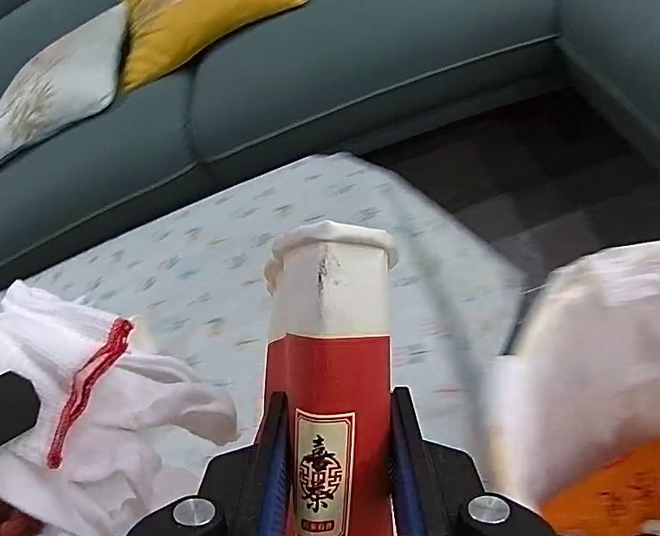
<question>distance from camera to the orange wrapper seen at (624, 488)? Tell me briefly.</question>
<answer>The camera is 37 centimeters from the orange wrapper seen at (624, 488).</answer>
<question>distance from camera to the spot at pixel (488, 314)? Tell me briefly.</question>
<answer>The camera is 55 centimeters from the spot at pixel (488, 314).</answer>
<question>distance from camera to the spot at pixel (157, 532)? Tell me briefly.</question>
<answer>The camera is 7 centimeters from the spot at pixel (157, 532).</answer>
